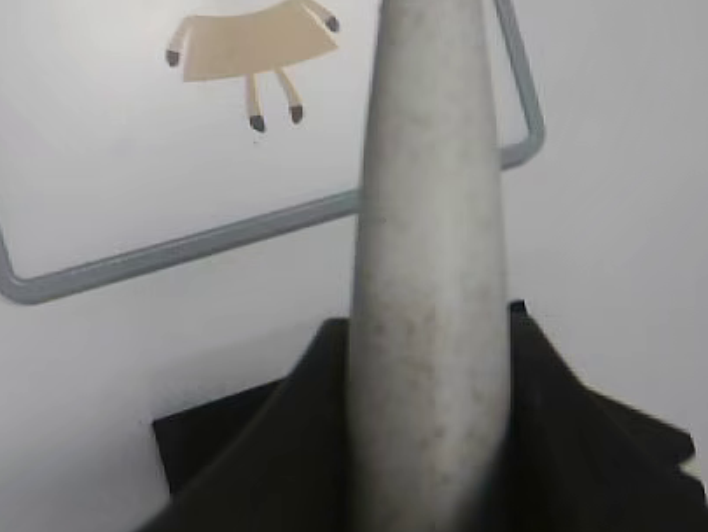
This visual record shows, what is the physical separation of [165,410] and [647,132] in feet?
0.76

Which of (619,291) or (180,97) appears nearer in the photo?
(180,97)

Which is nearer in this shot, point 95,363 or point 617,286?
point 95,363

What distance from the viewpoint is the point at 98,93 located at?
1.058ft

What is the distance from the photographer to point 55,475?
33.3 centimetres

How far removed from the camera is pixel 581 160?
14.32 inches

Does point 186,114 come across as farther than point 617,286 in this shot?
No

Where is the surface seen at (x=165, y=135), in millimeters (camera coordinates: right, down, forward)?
(-70, -49, 327)

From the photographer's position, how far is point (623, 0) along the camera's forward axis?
1.191 ft

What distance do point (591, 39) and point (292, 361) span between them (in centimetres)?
18.7

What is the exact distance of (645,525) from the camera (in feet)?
0.23

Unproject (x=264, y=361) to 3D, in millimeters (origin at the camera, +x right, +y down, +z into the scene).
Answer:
(-34, 37, 345)

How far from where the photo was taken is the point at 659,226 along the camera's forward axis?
0.37m

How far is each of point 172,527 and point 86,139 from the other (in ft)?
0.89

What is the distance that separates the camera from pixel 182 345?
339mm

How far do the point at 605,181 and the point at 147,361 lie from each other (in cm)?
20.3

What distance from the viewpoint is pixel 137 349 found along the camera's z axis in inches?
13.24

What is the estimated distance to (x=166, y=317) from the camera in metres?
0.34

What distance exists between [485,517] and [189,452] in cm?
26.1

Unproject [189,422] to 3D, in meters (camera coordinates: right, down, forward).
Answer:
(-0.061, 0.059, 0.338)

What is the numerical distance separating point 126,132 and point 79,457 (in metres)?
0.12
